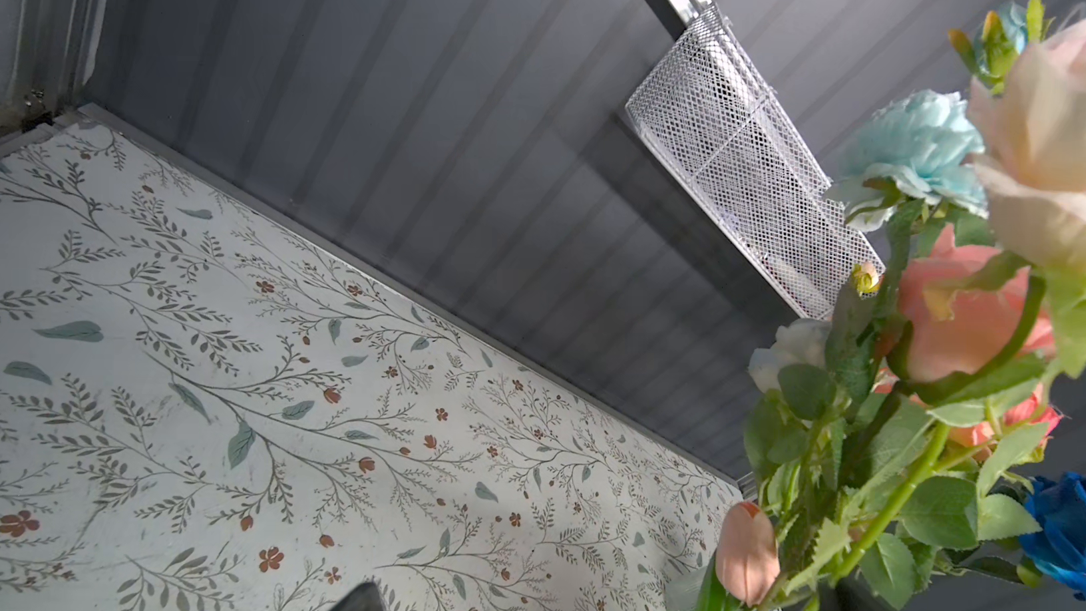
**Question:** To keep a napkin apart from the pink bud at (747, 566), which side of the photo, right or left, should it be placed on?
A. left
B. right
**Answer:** A

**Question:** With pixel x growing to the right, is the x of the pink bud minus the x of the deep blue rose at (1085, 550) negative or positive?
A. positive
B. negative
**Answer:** B

